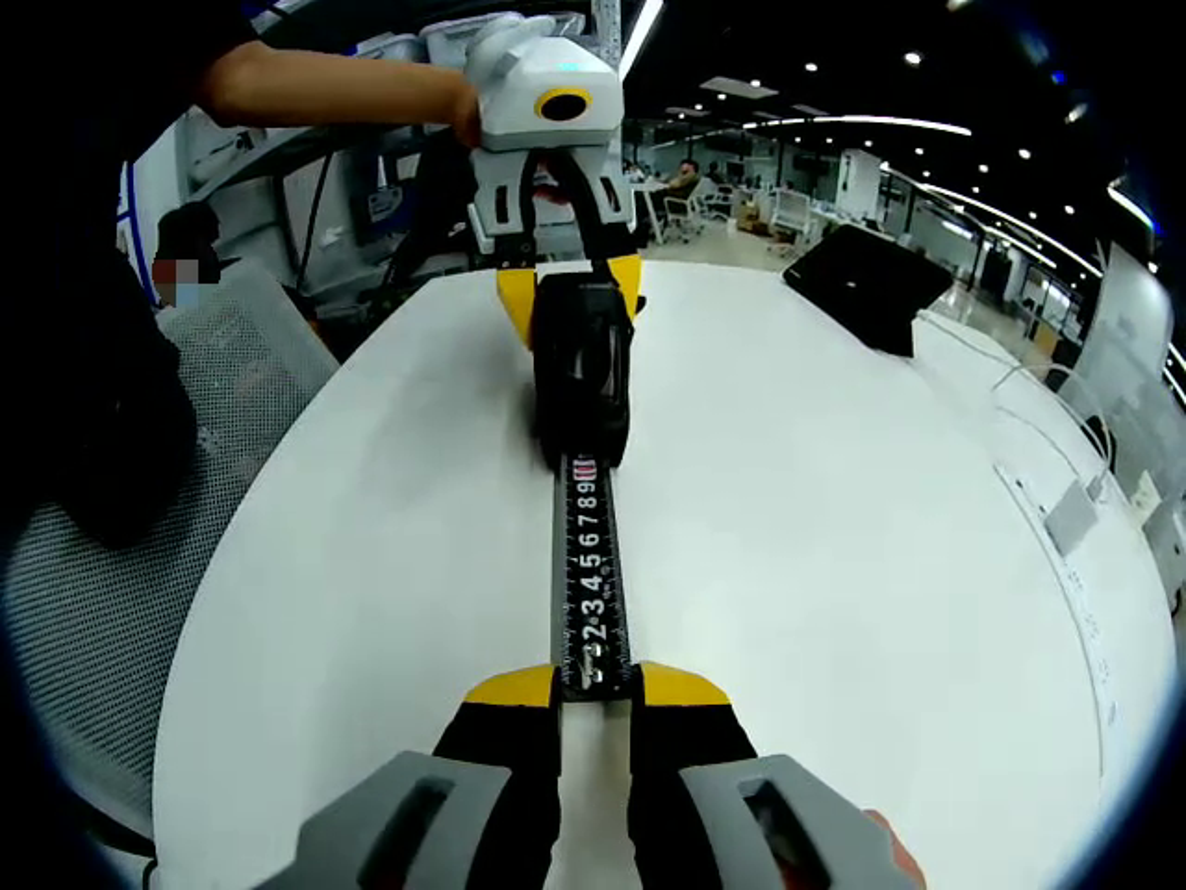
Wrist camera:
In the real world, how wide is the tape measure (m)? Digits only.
0.024
